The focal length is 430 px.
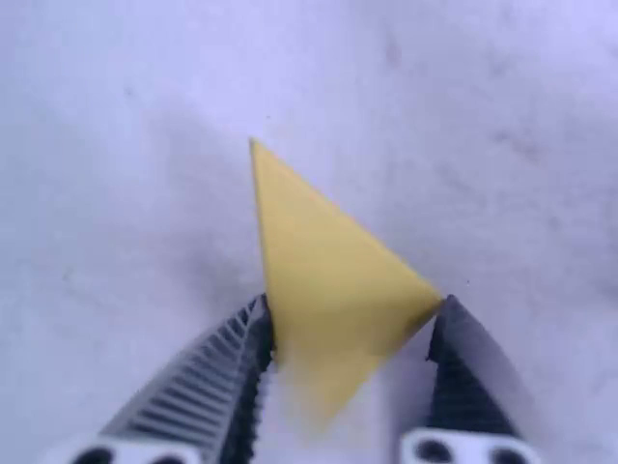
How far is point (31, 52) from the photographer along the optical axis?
0.502ft

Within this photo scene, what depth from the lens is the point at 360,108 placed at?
15.2cm

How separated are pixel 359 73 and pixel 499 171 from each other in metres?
0.059

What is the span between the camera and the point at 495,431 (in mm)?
79

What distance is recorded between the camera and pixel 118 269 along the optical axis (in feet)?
0.530

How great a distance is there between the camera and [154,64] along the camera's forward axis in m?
0.153

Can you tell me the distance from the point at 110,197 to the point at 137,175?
0.51 inches

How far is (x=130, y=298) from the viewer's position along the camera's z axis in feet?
0.534

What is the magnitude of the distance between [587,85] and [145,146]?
15.4cm

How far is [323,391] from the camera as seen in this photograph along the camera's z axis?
0.424ft

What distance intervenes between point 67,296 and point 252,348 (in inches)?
3.83

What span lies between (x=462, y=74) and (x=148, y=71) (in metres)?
0.108

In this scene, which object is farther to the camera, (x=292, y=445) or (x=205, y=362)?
(x=292, y=445)

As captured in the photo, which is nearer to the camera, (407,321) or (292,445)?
(407,321)

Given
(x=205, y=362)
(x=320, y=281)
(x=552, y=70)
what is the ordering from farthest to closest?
(x=552, y=70) > (x=320, y=281) > (x=205, y=362)

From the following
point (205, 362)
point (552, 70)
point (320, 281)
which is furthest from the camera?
point (552, 70)

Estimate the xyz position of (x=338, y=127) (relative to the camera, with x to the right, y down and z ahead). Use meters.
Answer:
(0.011, -0.038, 0.153)

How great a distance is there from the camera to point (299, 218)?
0.115 meters

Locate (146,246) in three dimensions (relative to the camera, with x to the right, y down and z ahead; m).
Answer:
(-0.060, 0.004, 0.160)

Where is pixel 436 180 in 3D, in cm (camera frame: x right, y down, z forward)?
(4.5, -1.9, 15.3)

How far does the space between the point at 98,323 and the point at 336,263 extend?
0.102 m

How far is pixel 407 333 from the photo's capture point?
0.398 feet

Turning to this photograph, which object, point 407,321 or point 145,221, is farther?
point 145,221
